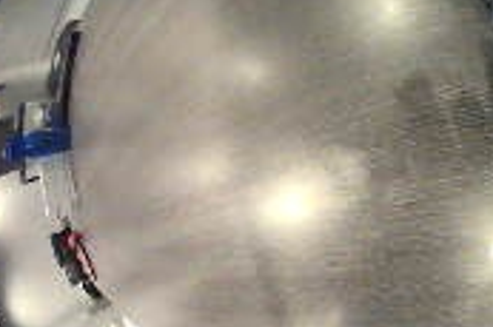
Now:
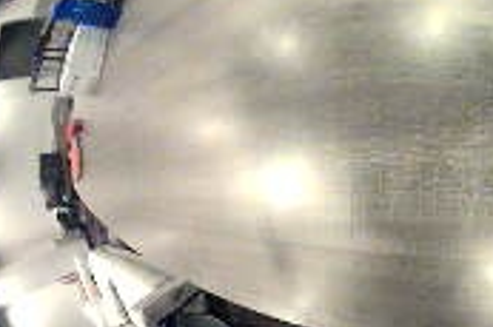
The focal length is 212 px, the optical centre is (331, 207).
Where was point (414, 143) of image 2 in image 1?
[314, 320]
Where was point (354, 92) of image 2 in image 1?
[252, 279]
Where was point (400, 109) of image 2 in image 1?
[292, 295]
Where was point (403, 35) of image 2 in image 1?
[270, 220]
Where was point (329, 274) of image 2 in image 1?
out of view
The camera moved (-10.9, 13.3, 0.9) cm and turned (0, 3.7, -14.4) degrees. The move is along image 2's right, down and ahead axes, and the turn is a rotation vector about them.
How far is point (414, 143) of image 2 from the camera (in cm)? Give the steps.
In image 1: (314, 320)
Lens distortion: too large to triangulate
Estimated depth ≈ 15.0 cm
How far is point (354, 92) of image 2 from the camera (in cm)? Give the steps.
In image 1: (252, 279)
Lens distortion: too large to triangulate
Estimated depth ≈ 15.5 cm
